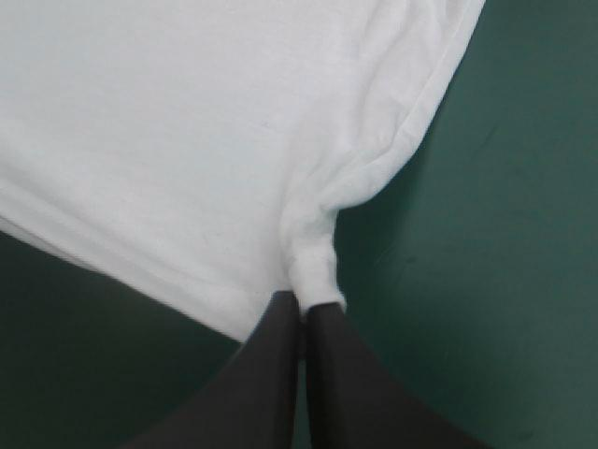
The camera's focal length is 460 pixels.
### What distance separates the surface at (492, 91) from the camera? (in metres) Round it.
0.24 metres

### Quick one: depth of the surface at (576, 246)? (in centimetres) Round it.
21 centimetres

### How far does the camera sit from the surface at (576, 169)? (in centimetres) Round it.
22 centimetres

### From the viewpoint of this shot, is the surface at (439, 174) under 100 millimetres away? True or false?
false

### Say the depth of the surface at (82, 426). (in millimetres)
254 millimetres

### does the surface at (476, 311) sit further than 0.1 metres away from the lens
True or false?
true

